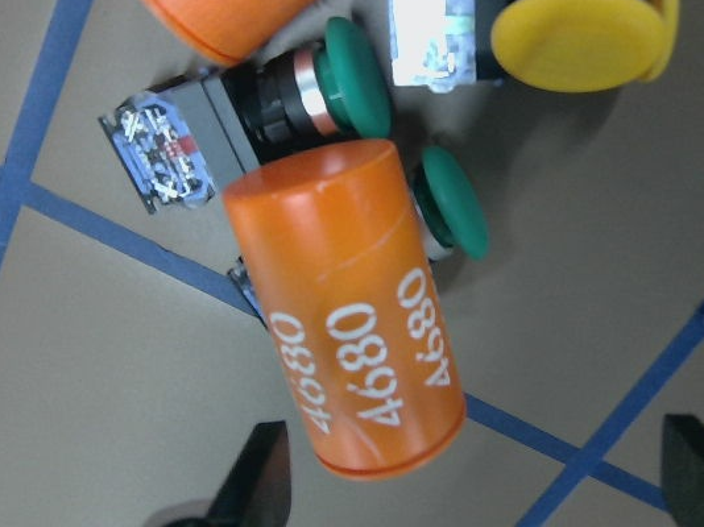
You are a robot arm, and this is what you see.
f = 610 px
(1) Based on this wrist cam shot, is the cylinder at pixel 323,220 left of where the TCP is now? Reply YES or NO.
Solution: YES.
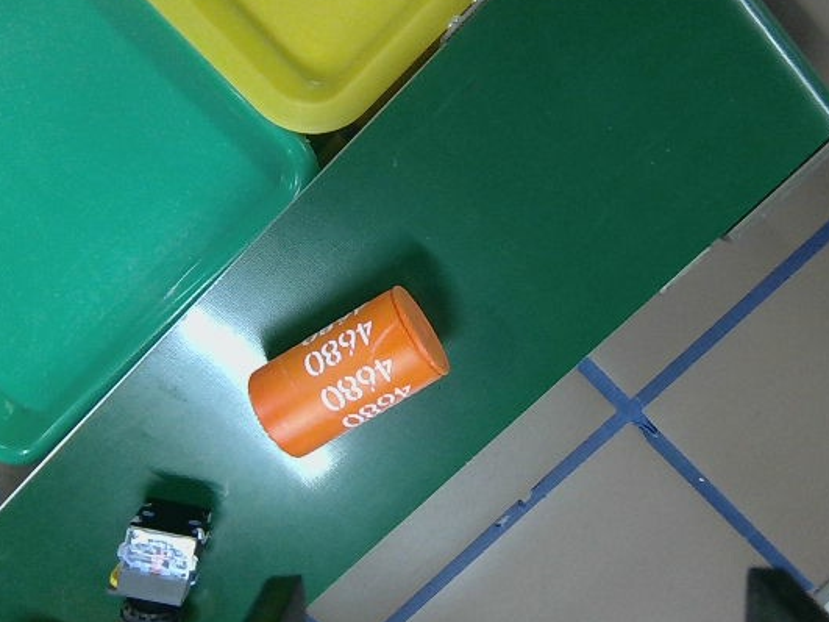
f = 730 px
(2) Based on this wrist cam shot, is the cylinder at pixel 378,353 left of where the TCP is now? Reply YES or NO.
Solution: YES.
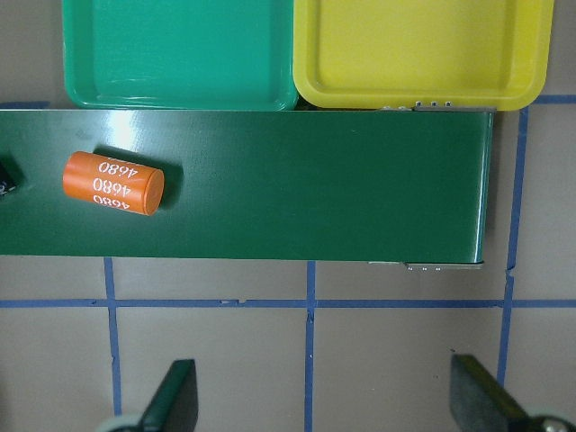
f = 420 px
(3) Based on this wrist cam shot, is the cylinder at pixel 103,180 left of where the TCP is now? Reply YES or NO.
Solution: YES.
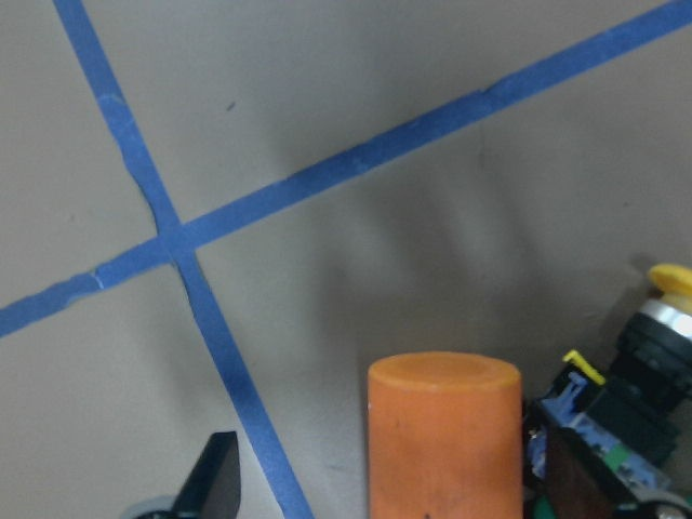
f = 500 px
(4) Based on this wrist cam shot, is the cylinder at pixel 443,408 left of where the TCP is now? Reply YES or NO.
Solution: NO.
